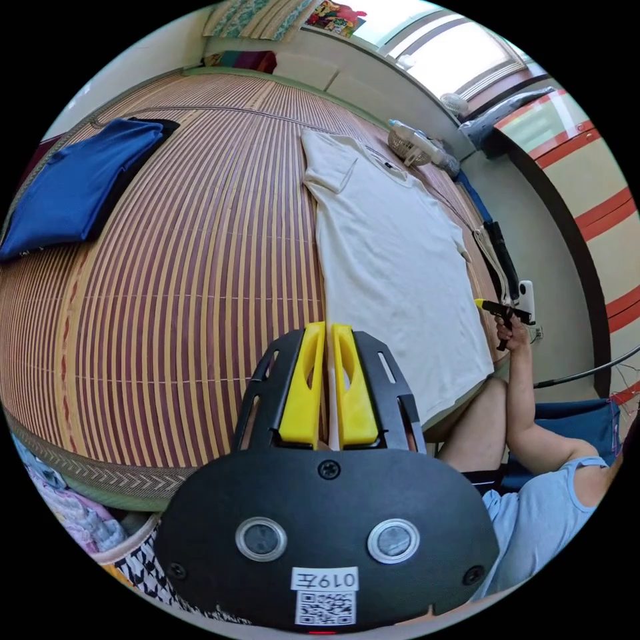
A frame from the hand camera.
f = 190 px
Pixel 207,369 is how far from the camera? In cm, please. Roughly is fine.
21 cm.
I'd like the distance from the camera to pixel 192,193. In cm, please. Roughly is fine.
24 cm.
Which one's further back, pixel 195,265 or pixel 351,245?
Pixel 351,245.
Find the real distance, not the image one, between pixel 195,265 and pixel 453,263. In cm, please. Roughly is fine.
84 cm.
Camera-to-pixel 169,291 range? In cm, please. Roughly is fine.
20 cm.
